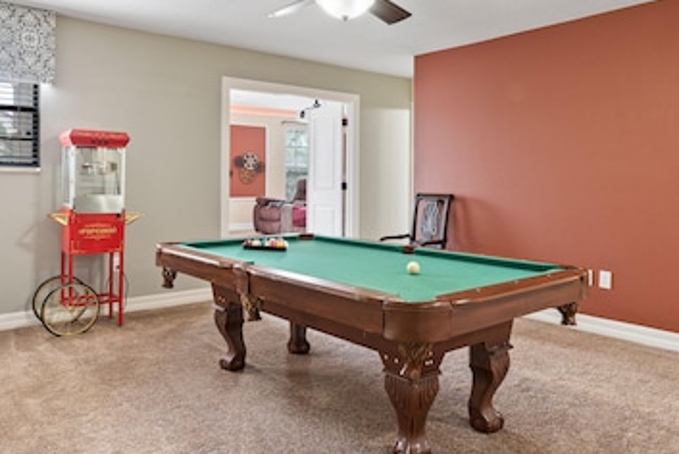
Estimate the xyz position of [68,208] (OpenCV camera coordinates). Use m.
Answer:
(-2.00, -0.15, 4.18)

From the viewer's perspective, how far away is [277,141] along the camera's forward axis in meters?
11.0

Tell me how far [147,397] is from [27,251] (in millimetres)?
2035

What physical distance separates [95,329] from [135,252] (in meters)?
0.79

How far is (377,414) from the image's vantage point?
2.78 meters

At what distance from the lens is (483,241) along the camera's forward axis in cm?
514

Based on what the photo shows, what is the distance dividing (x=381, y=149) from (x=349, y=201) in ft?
2.71

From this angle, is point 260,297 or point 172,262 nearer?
point 260,297

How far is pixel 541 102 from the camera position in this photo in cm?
458

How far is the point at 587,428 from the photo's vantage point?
265 cm

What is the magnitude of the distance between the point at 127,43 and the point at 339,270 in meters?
3.17

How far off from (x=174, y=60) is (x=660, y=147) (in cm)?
398

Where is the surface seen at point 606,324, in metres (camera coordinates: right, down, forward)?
(2.00, 0.71, 4.25)

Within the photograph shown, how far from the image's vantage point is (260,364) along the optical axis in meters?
3.49

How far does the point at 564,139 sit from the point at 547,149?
0.17 metres

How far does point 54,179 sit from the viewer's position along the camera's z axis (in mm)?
4390

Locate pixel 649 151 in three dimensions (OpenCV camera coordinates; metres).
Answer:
(2.22, -0.55, 3.95)

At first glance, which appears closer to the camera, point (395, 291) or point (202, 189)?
point (395, 291)

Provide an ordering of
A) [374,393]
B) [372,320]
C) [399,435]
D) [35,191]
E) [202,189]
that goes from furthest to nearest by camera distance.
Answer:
[202,189] > [35,191] > [374,393] > [399,435] > [372,320]

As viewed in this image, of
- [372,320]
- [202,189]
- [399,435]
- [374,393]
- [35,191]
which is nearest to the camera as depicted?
[372,320]

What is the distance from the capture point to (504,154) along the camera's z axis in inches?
193

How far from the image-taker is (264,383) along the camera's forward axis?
3171mm

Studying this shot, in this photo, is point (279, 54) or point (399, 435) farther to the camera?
point (279, 54)
